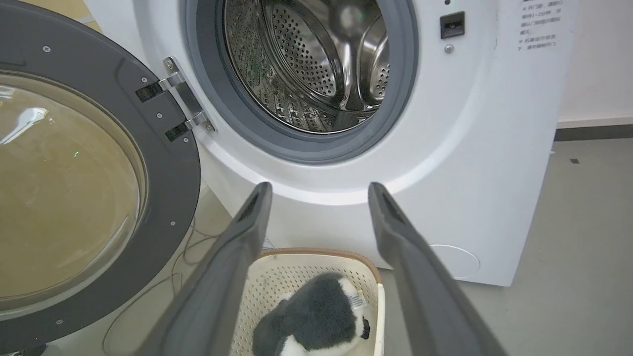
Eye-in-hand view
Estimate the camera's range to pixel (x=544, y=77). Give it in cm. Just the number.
21.8

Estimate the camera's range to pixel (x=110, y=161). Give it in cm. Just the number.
34.2

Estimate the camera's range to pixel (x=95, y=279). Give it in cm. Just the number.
36.0

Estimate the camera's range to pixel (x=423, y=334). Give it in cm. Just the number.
6.0

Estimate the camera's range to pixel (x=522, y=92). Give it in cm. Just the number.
23.3

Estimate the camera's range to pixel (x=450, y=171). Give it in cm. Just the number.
32.2

